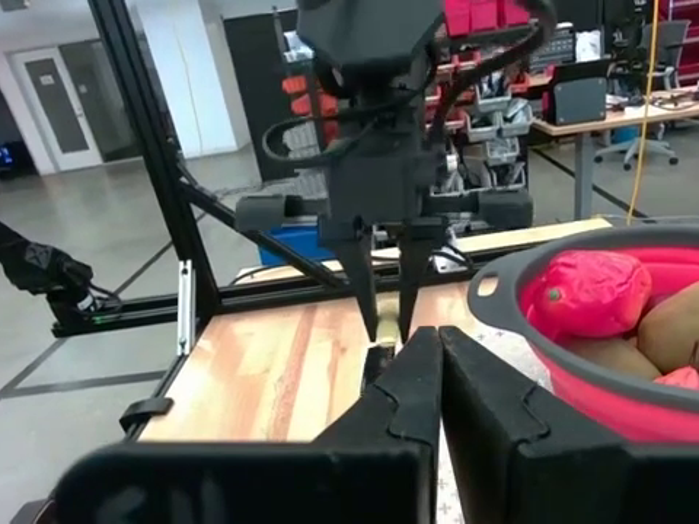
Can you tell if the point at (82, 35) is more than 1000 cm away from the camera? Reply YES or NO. NO.
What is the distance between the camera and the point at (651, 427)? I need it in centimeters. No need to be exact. Around 21 cm.
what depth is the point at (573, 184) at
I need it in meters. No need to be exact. Around 3.51 m.
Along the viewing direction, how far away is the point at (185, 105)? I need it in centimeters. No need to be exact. Around 510 cm.
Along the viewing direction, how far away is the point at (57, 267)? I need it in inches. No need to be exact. Around 31 in.
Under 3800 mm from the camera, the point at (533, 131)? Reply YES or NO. YES.
